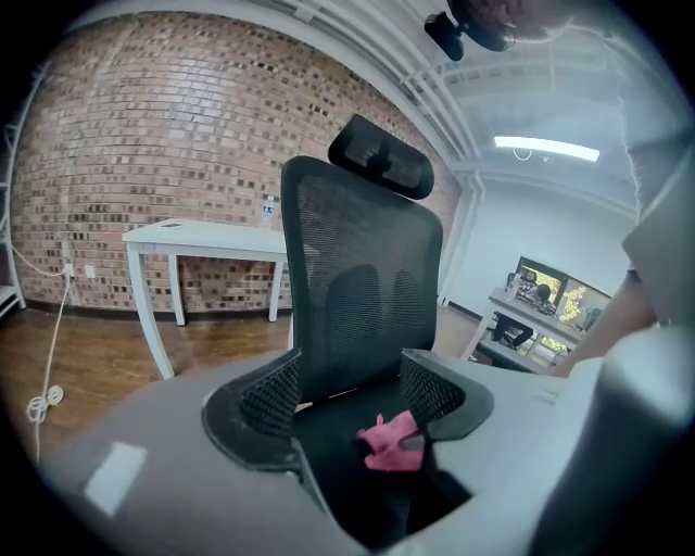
Between the point at (276, 204) and the backrest seen at (364, 283), the greater distance from the camera belongs to the point at (276, 204).
Between the point at (288, 290) and the point at (279, 207), the greater distance from the camera belongs to the point at (288, 290).
Between the point at (379, 381) and the point at (265, 185), the greater distance from the camera belongs to the point at (265, 185).
Between the point at (282, 254) and the point at (436, 167), the greater distance from the camera belongs to the point at (436, 167).
The vector from the point at (265, 185) to the backrest seen at (364, 283) has a length of 1.047 m.
